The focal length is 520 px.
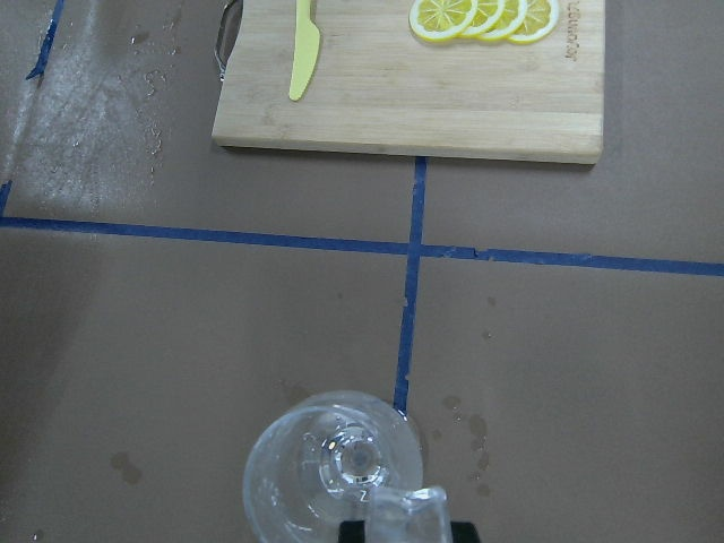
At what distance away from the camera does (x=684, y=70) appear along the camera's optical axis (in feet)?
1.426

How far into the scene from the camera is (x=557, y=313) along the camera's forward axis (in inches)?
15.81

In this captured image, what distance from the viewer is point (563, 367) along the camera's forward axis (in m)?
0.391

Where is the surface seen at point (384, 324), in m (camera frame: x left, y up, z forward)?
(-0.017, -0.044, 0.419)

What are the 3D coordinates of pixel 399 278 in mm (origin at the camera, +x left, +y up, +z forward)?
(-30, -7, 427)

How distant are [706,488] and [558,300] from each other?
0.160m

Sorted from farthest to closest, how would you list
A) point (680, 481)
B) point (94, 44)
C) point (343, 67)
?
point (94, 44)
point (343, 67)
point (680, 481)

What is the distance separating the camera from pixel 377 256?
434 millimetres

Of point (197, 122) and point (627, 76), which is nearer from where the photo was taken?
point (627, 76)

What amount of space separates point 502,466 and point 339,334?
15.7 centimetres

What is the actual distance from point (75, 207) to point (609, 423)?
1.612ft

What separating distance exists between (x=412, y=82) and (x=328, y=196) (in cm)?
12.2

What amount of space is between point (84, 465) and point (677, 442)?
1.492 ft

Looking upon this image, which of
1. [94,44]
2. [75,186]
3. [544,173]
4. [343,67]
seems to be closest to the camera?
[544,173]

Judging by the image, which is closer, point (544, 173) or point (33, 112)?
point (544, 173)

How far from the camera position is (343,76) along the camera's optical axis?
462mm

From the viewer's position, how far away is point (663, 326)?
1.273ft

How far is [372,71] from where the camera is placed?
0.459 meters

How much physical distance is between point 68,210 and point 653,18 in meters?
0.553

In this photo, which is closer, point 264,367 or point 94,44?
point 264,367

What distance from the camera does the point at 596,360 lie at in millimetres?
389

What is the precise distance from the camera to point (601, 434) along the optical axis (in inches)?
14.80

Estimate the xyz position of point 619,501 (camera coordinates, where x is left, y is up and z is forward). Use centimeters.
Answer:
(-17.9, -16.2, 36.4)
